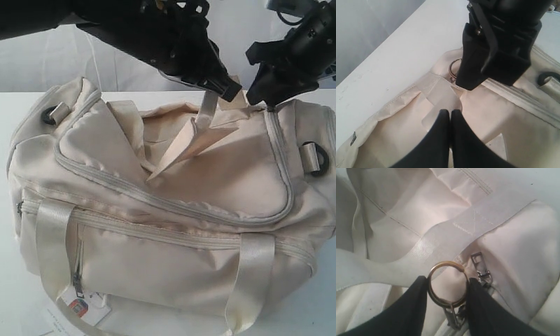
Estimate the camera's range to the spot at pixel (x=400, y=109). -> 14.8 inches
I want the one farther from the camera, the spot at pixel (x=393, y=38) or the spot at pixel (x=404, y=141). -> The spot at pixel (x=393, y=38)
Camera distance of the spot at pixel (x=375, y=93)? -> 18.2 inches
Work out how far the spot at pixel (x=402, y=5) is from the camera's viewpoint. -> 25.0 inches
